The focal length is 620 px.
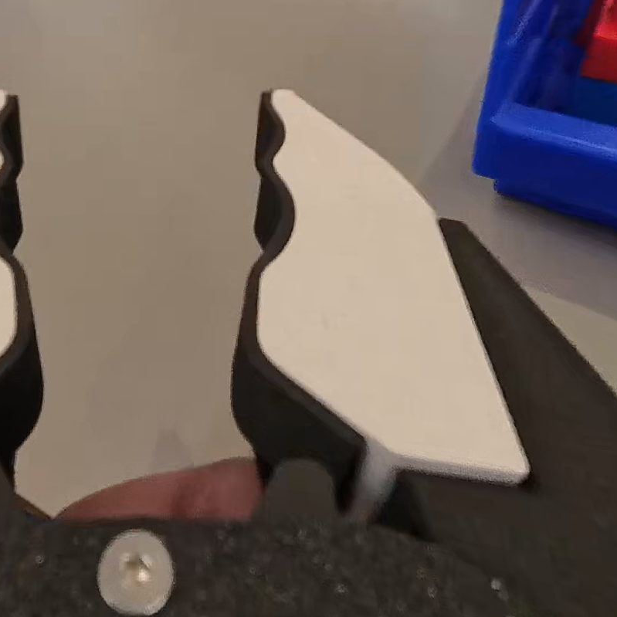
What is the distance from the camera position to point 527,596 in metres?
0.066

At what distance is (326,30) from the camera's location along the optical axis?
0.331 metres

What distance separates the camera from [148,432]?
0.705ft

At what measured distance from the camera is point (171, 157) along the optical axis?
0.278 m

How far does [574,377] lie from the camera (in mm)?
83

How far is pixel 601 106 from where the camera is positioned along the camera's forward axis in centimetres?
25.8

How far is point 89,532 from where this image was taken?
0.056 m
